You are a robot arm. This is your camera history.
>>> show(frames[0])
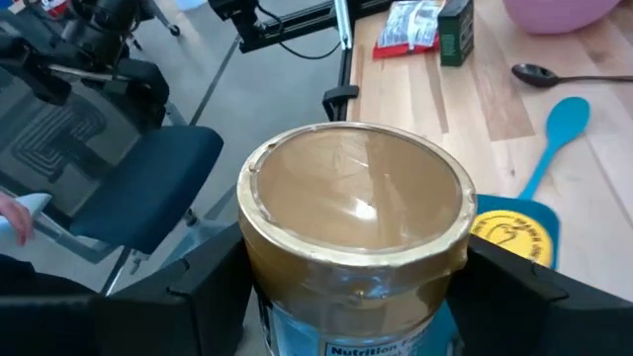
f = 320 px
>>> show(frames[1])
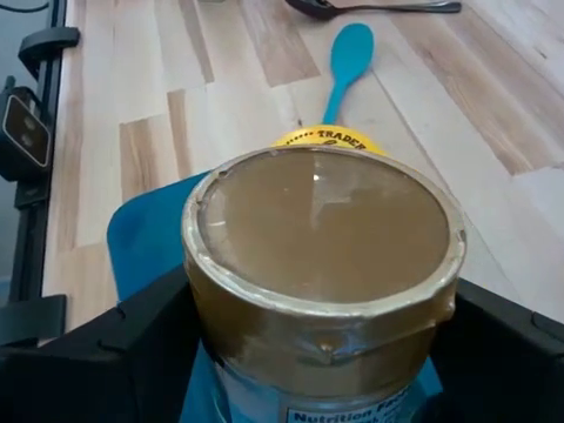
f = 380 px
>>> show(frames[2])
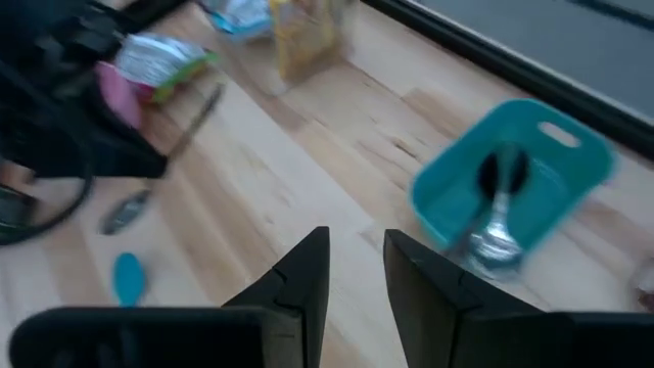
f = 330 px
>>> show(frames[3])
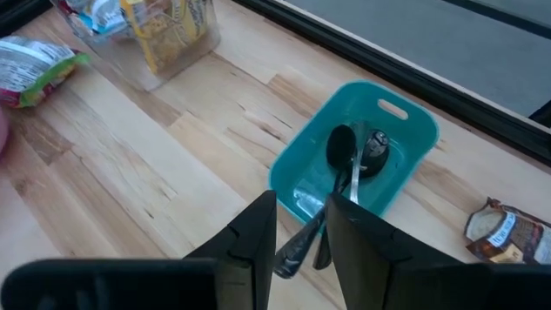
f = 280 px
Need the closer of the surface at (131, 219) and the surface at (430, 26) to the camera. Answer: surface at (131, 219)
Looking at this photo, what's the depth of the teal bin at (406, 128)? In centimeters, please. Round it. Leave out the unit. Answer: 29
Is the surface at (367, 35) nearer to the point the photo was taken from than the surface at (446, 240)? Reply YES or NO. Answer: NO
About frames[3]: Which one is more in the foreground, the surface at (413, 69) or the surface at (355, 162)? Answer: surface at (355, 162)
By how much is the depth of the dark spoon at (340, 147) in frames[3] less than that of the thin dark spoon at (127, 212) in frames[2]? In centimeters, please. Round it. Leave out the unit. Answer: 10
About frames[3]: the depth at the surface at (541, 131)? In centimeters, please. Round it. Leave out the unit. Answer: 29
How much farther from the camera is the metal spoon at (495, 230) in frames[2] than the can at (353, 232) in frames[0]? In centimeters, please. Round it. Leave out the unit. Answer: 18
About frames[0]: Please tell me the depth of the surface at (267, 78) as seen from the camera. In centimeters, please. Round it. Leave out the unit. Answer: 244
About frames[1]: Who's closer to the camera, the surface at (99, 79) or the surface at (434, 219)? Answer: surface at (434, 219)
